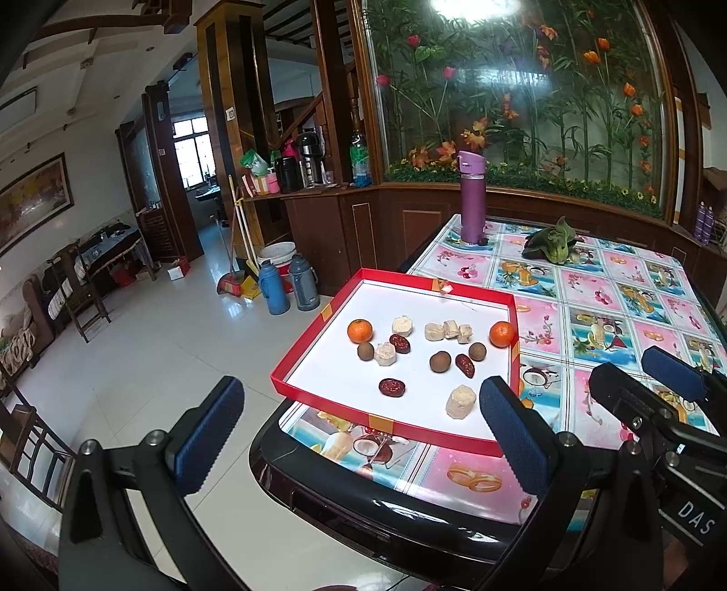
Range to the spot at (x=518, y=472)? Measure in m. It's roughly 0.066 m from the lens.
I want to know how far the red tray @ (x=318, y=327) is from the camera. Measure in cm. I'd estimate 36.7 cm.
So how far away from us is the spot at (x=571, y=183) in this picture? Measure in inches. The camera is 40.2 in from the spot at (x=571, y=183).
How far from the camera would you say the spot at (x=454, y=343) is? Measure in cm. Looks like 34.0 cm.
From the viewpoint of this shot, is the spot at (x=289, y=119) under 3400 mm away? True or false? false
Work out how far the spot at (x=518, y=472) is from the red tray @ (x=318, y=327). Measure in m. Just about 0.320 m.
